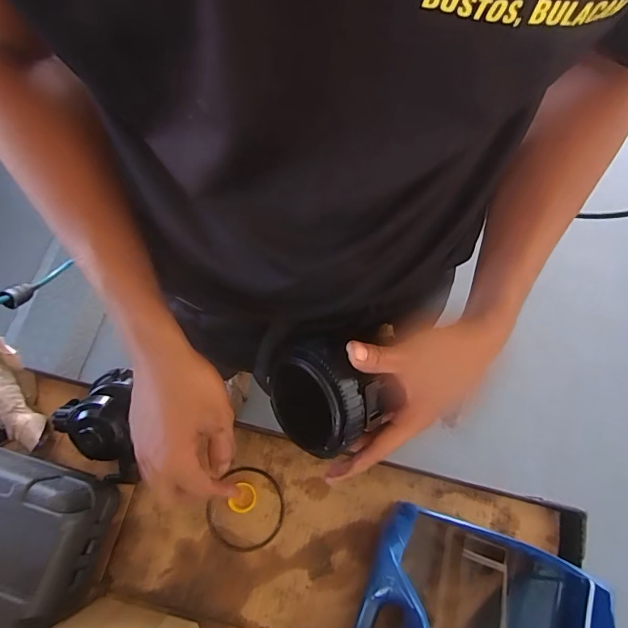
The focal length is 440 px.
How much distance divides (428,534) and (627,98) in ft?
1.516

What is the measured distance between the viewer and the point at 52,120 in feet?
1.068

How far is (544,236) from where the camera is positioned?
36.0 centimetres

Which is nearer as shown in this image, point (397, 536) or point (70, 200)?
point (70, 200)

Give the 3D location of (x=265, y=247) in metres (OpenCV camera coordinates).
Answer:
(-0.034, -0.047, 0.308)

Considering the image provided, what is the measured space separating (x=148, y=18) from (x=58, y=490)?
1.225ft

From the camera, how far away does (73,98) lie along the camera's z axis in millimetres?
332

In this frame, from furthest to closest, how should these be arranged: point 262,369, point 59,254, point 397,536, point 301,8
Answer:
point 59,254 → point 262,369 → point 397,536 → point 301,8

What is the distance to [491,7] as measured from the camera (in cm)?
17.5

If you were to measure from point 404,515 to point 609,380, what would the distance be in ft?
6.242

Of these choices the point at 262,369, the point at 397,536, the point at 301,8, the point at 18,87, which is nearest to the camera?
the point at 301,8

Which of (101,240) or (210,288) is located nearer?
(101,240)

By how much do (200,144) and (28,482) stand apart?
0.329 metres

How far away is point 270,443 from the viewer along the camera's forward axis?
52.2cm

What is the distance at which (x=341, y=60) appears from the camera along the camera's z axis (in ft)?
0.640

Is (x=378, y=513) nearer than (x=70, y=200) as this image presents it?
No

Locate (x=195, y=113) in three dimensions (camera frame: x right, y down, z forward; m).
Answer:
(-0.063, -0.106, 0.232)

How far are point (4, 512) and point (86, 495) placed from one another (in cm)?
6.2

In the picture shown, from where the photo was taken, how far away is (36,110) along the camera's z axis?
1.046ft

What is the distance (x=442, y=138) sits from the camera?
242 millimetres

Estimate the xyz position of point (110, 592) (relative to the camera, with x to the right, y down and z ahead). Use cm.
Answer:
(-21.8, 29.9, 47.1)

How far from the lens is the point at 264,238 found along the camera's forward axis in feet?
0.988

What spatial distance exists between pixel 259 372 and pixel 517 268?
0.892ft
